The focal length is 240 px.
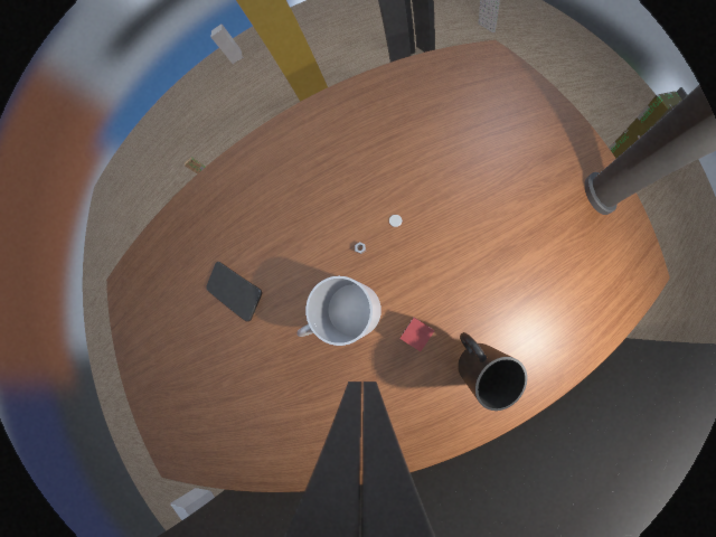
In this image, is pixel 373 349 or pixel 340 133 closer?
pixel 373 349

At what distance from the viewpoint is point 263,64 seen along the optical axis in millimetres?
1707

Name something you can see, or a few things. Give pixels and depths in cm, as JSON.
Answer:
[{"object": "phone", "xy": [234, 291], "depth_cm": 42.7}, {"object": "coin", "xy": [395, 220], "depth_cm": 38.6}, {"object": "mug", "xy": [341, 311], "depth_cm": 38.0}, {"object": "block", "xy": [416, 333], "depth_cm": 32.0}, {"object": "nut", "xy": [358, 245], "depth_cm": 38.9}]

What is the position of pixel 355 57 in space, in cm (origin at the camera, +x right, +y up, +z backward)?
(-2.3, 171.3, -143.6)

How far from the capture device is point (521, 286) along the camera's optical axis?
12.81 inches

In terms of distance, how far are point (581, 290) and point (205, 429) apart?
844 millimetres

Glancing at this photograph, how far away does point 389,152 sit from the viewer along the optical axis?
0.411m

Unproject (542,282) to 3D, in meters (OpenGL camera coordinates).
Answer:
(0.303, -0.023, -0.317)

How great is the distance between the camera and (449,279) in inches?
13.97

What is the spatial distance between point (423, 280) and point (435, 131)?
0.950 feet

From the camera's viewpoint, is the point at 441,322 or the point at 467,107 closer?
the point at 441,322

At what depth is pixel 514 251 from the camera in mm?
337

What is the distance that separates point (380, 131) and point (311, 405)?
0.527 meters

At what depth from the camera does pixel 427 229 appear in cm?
37.4

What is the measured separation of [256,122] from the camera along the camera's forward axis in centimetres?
150.8

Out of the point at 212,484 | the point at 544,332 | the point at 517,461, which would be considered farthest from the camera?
the point at 212,484

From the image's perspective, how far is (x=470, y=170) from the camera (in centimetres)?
37.3

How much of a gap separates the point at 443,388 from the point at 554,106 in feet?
2.187
